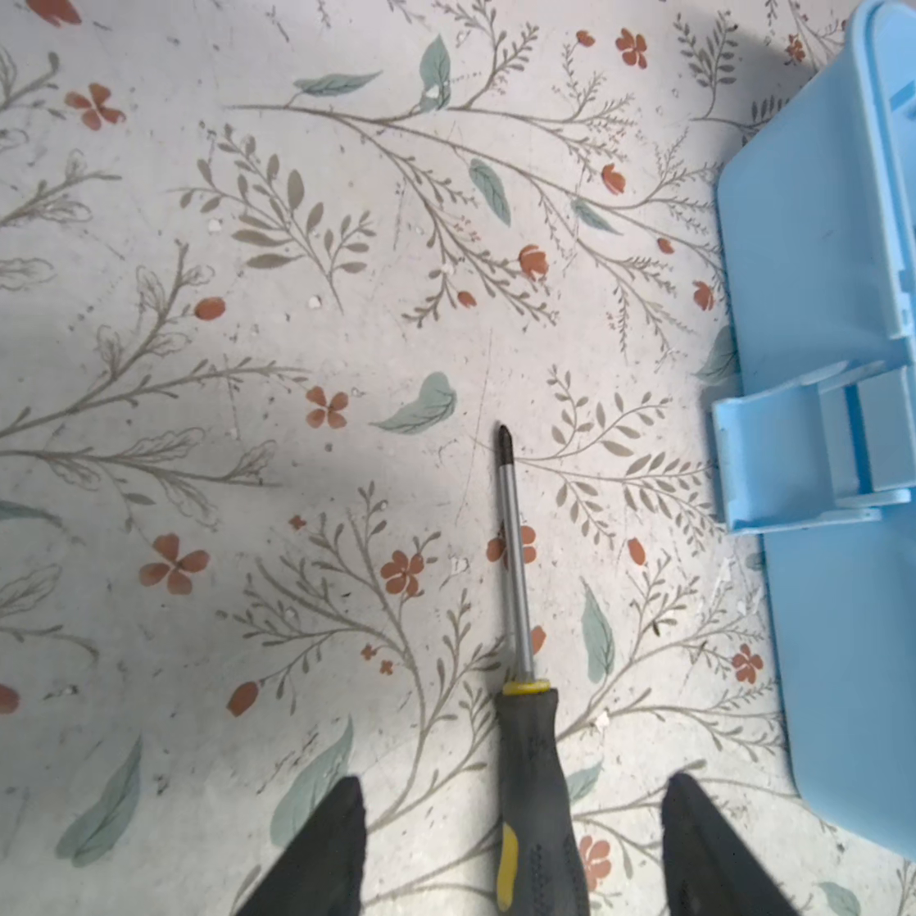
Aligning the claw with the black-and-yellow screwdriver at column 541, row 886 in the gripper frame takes 0.9 cm to the right and 6.2 cm down.
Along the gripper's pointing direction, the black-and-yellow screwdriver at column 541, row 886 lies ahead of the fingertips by 2.4 cm.
